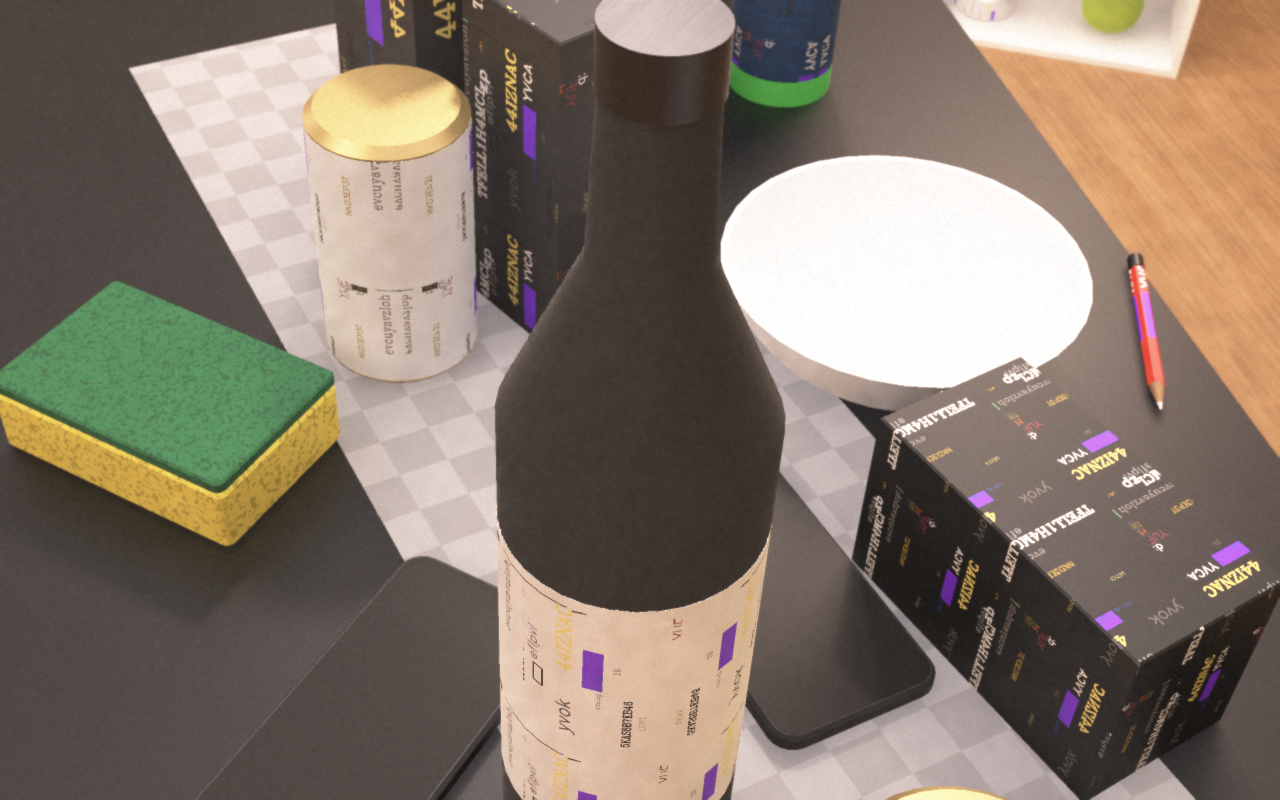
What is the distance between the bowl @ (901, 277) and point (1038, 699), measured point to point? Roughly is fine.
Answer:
approx. 26 centimeters
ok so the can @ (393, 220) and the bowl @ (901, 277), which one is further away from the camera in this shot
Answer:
the bowl
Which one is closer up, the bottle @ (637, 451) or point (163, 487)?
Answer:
the bottle @ (637, 451)
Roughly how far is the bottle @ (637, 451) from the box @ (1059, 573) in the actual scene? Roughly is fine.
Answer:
approx. 20 centimeters
